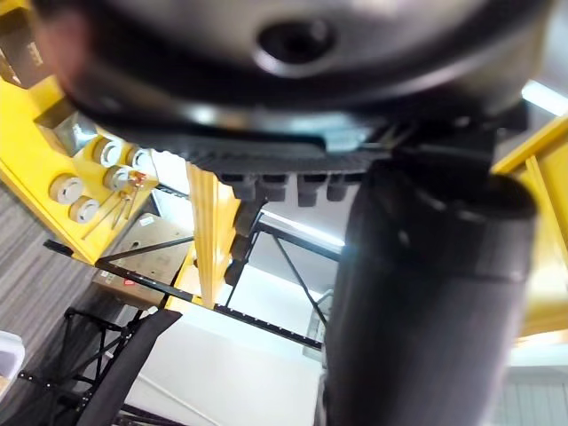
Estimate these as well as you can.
For this image, determine the depth of point [27, 248]. Use centimeters. Just the number.
=> 108.5
Determine the distance from point [43, 307] to point [96, 60]. Use centimeters. Just the number.
=> 177.8
Tell me the distance from the viewpoint to point [35, 129]. Use centimeters. Just the number.
=> 70.7
Find the depth of point [59, 221]. Use centimeters. Just the number.
=> 87.0
Which of point [377, 65] and point [43, 307] is the camera farther from?
=> point [43, 307]
Between point [425, 45] and point [377, 65], how far is it, in centimeters? Just the number.
=> 0.7
